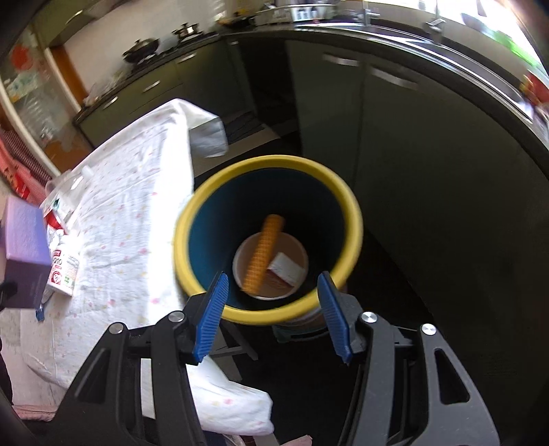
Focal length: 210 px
Prompt: Tell me: the spot at [164, 112] or the spot at [189, 130], which is nearer the camera?
Response: spot at [164, 112]

Prompt: How big is the depth gap between the spot at [236, 136] and the spot at [275, 171]? Give it in cm. Leave out the unit.
Response: 118.3

Prompt: What is the depth value of the spot at [324, 98]? Give it in cm. Leave out the unit.
Response: 62.3

Prompt: Work out whether the spot at [423, 162] or the spot at [272, 134] is the more distant one.
Response: spot at [272, 134]

Prompt: Roughly how far is the spot at [275, 171] from the spot at [164, 112] in the actual scene? Give it in cm. Leave out the unit.
Response: 30.3

